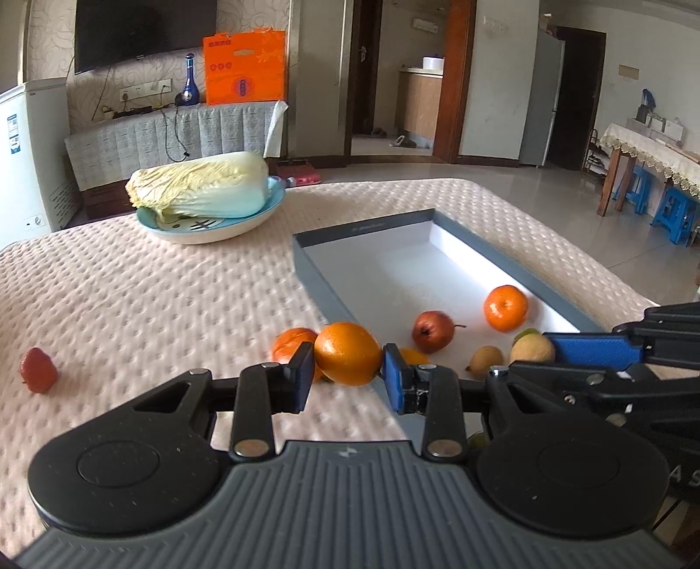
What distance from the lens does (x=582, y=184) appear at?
2877mm

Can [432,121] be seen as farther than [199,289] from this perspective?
Yes

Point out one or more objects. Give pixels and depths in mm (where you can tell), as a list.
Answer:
- napa cabbage (201, 186): 358 mm
- red fruit (38, 370)
- blue plate (210, 228)
- grey box (306, 258): 270 mm
- small tan fruit (486, 361)

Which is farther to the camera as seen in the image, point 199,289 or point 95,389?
point 199,289

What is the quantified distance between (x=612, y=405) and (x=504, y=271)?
225 millimetres

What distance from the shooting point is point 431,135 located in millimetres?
2905

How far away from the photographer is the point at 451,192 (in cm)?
55.5

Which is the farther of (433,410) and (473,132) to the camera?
(473,132)

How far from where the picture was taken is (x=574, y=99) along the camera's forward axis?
2820 millimetres

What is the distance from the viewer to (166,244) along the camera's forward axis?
0.36 metres

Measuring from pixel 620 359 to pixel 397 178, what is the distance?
219.9 cm

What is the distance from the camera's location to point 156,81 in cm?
147.0

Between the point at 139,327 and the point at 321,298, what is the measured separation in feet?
0.54

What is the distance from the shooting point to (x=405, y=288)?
30.8cm

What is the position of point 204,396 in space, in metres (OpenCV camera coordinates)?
(-0.041, 0.034, 0.081)

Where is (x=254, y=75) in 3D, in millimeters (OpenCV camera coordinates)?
(-469, -992, 1359)

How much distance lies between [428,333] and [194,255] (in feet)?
0.88

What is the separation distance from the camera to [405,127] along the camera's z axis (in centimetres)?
328.7
